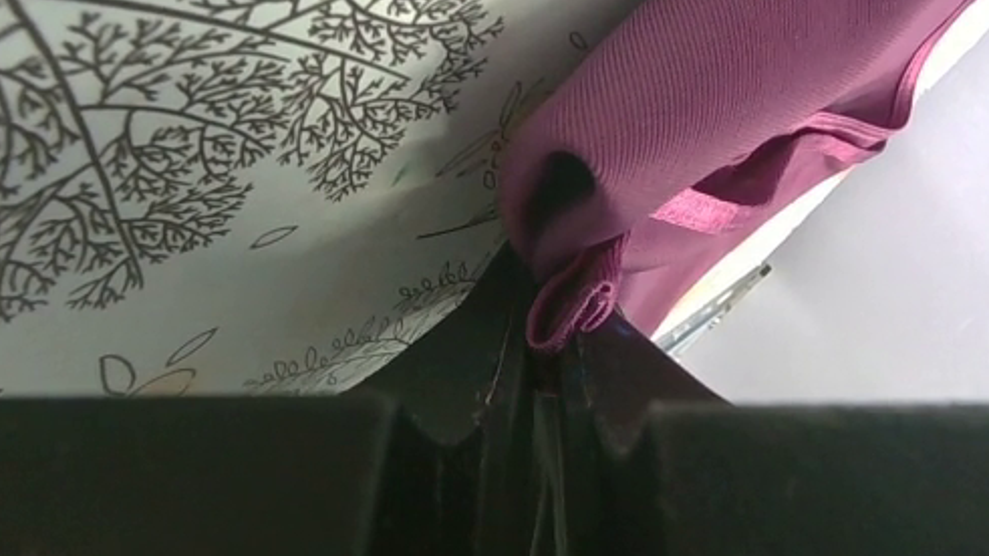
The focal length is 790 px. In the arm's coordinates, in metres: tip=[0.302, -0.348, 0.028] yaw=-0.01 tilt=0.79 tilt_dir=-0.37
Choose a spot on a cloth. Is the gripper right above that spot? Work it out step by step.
Cloth: at (764, 73)
Spot straight below the gripper: (520, 234)
Gap right in the picture ≈ 0.032 m
Gap up in the picture ≈ 0.045 m
Picture right, in the arm's axes = (cos(yaw), sin(yaw)) = (cos(-0.01), sin(-0.01)) = (1.000, -0.010)
Picture up, in the arm's axes = (-sin(yaw), cos(yaw)) = (0.010, 1.000)
Move = gap right · picture right + gap up · picture up = 0.032 · (1.000, -0.010) + 0.045 · (0.010, 1.000) = (0.032, 0.045) m
New position = tip + move = (0.302, -0.348) + (0.032, 0.045) = (0.334, -0.303) m
Length of the move = √(0.032² + 0.045²) = 0.055 m
Lined up (within 0.02 m)? 0.055 ≥ 0.02, so no
